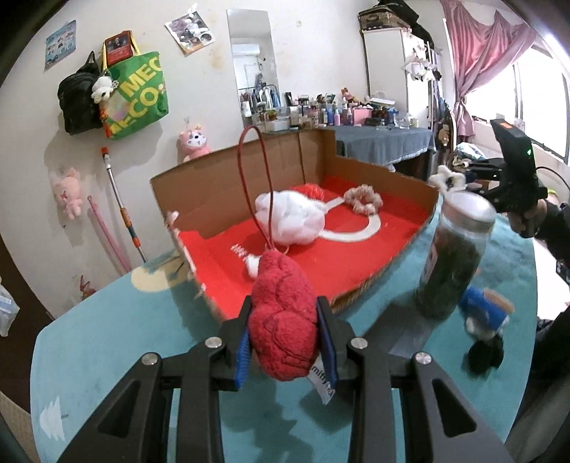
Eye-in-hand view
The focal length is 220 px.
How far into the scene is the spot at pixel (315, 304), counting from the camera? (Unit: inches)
4.1 in

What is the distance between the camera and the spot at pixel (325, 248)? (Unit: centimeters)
30.6 cm

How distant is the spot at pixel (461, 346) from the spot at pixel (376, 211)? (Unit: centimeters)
27.5 cm

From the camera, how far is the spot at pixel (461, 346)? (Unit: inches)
6.1 in

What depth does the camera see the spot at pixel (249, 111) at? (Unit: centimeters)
112.9 cm

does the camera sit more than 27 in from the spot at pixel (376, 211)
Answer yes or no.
no

